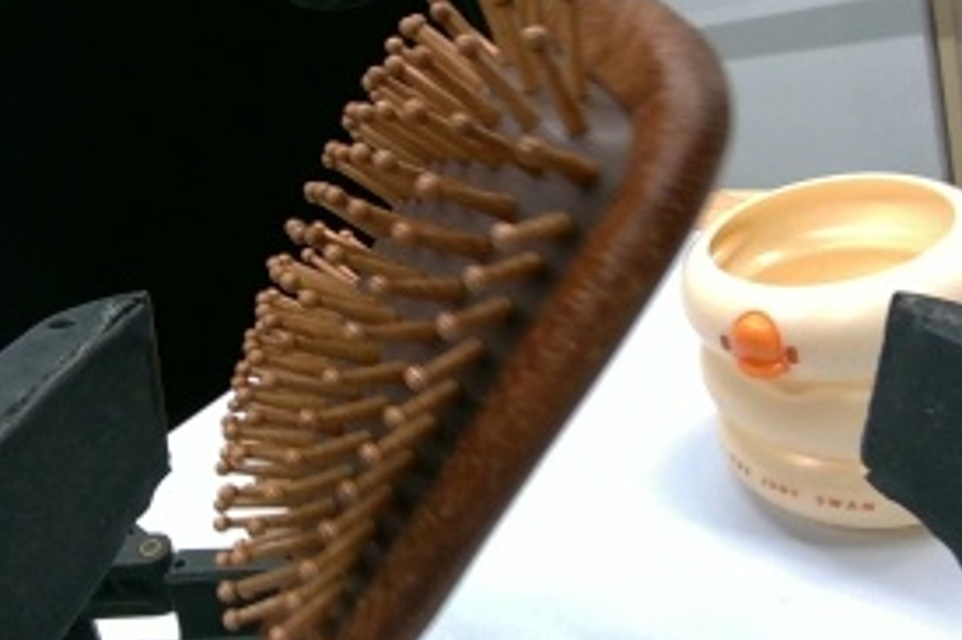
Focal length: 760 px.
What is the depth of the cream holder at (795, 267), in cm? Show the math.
True span ~ 12.2 cm
Edges: (758, 490), (887, 176)
Apparent span = sqrt((887 - 758)**2 + (490 - 176)**2) = 339 px
Distance from the camera = focal length * true span / apparent span = 760 * 12.2 / 339 = 27.4 cm
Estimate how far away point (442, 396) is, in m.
0.115
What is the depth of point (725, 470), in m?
0.313
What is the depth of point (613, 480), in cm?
33.1
